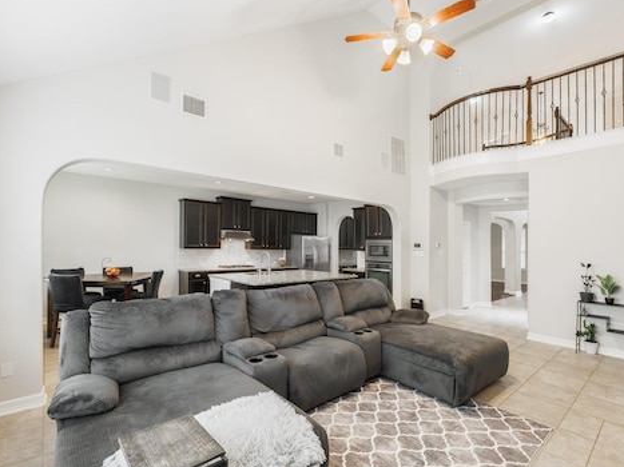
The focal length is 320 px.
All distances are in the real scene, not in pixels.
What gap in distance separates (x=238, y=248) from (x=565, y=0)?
7606 mm

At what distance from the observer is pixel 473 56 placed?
688 centimetres

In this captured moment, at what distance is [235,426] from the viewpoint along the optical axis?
155cm

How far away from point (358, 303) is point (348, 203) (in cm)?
425

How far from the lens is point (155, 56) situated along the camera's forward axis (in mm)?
3670

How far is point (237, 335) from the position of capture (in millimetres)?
2835

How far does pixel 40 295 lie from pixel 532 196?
6.07 meters

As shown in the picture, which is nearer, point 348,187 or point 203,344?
point 203,344

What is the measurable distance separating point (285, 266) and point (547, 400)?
6.23 m

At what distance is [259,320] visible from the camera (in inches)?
120

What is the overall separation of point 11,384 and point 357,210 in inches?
242

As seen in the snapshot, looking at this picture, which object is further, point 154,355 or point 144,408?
point 154,355

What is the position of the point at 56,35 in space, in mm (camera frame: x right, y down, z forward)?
(-1796, -1398, 2557)

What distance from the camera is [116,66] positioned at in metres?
3.44

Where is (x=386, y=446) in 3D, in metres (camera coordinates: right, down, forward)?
(0.54, 1.53, 2.16)

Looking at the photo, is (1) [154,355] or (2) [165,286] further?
(2) [165,286]

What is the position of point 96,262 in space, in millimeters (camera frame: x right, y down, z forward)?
(-3761, 544, 6007)

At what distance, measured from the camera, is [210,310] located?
2825 mm

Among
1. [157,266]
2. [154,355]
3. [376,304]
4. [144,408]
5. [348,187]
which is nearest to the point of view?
[144,408]

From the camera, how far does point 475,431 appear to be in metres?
2.28

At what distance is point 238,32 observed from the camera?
4077 millimetres

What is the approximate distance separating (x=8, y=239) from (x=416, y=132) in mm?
6293

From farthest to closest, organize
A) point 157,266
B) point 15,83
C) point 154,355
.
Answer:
point 157,266
point 15,83
point 154,355
